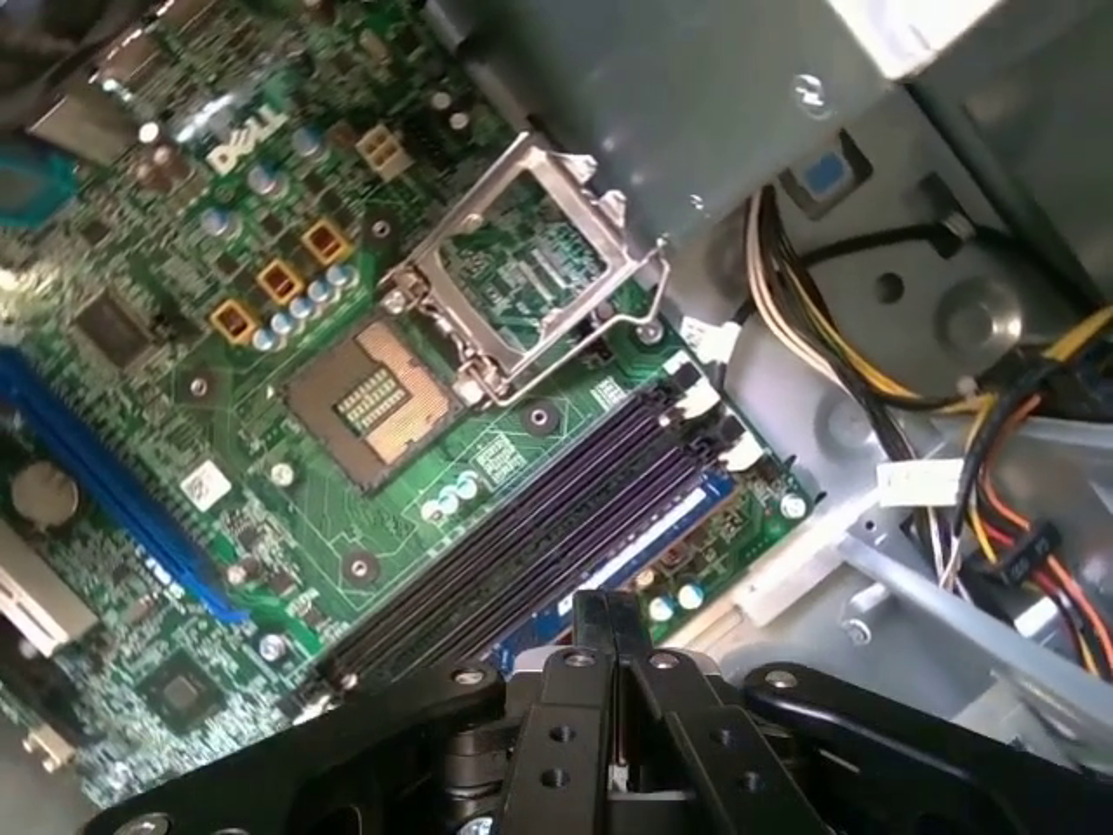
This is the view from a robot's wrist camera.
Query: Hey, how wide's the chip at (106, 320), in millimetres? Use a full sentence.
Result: Measured across, the chip at (106, 320) comes to 22mm.
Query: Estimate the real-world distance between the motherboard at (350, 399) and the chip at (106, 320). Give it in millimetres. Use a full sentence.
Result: The distance separating the motherboard at (350, 399) and the chip at (106, 320) is roughly 77mm.
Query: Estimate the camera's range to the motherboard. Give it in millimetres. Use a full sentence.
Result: The depth at the motherboard is 213mm.
